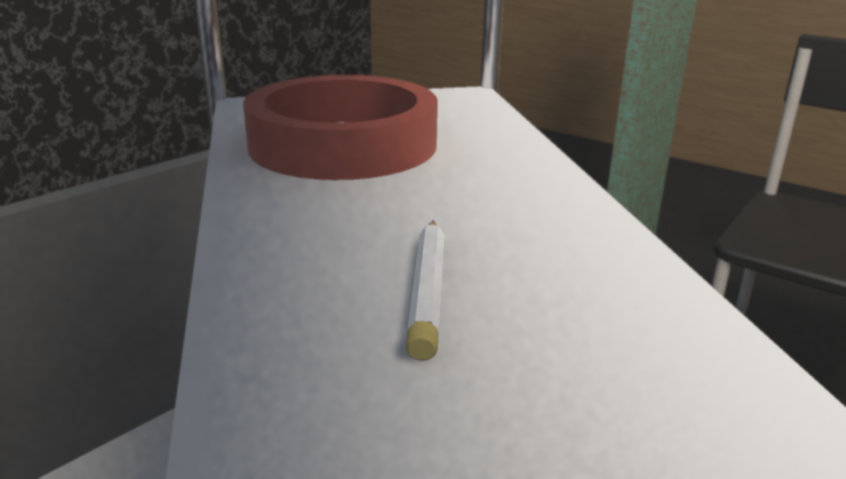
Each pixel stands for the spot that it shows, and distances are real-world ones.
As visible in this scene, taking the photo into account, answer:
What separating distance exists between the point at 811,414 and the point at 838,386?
198.2 centimetres

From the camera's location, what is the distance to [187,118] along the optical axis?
3.32 m

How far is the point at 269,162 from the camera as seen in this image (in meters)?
0.34

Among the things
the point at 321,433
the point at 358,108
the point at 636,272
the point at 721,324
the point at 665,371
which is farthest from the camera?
the point at 358,108

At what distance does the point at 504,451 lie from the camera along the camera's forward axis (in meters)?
0.18

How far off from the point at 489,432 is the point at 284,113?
0.25m

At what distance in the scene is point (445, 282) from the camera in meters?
0.25

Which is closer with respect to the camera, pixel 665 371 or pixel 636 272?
pixel 665 371

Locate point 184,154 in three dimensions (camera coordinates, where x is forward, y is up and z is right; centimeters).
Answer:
(334.6, 39.1, -109.7)

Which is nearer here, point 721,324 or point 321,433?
point 321,433

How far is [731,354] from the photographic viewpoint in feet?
0.71

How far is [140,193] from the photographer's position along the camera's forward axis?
2.122 feet

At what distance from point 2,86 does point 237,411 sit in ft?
9.54

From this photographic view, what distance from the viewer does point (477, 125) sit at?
0.41 metres

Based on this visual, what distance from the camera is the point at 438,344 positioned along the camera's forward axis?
0.714 ft

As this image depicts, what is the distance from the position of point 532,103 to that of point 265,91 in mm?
3482

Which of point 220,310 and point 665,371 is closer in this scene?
point 665,371

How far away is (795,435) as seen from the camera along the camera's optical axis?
0.18m

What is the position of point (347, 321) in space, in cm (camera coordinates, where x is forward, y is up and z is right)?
(22.8, -2.6, -2.4)

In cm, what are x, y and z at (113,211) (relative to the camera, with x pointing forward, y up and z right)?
(63.4, 2.5, -26.9)

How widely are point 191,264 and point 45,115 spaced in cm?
245.5

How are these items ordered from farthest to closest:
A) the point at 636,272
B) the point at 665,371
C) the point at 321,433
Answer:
the point at 636,272 > the point at 665,371 > the point at 321,433

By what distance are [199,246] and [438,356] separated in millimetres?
111
